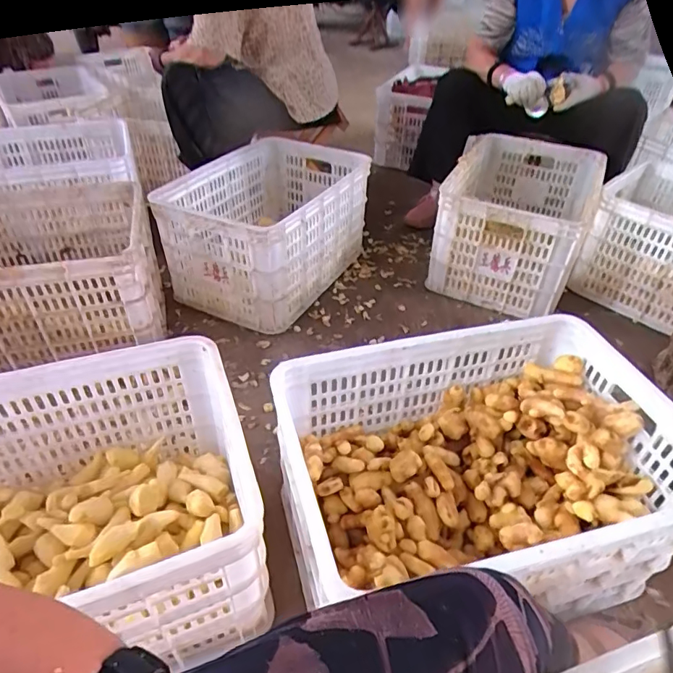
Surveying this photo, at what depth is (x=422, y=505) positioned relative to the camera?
28.70 inches

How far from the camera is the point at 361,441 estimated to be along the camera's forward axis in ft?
2.64

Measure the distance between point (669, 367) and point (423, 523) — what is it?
2.390 feet

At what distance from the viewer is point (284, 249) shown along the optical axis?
3.518 feet

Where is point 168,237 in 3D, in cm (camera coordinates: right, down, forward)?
(-39.7, -23.3, 115.7)

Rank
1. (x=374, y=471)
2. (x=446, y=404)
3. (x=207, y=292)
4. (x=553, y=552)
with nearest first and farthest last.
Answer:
1. (x=553, y=552)
2. (x=374, y=471)
3. (x=446, y=404)
4. (x=207, y=292)

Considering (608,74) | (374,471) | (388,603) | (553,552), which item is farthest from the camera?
(608,74)

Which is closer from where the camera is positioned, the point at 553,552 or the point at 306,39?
the point at 553,552

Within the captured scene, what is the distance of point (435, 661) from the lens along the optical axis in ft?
1.13

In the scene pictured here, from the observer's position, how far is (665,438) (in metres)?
0.68

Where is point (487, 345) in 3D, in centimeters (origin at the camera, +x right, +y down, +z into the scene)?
(24.9, 1.5, 80.9)

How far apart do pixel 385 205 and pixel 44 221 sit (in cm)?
106.5

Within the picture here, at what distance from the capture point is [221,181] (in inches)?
51.51

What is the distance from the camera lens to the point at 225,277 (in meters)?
1.16

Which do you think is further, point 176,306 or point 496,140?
point 496,140

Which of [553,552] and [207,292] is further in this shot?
[207,292]

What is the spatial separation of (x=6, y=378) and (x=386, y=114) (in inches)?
72.65

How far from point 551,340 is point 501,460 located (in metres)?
0.23

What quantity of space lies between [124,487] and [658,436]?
79.2 centimetres

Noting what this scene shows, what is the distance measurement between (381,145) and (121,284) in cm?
149.3

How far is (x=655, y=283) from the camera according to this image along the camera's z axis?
1225mm

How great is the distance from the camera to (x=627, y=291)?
1276 mm

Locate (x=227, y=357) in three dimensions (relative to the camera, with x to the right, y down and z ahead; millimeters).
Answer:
(-252, 49, 1134)
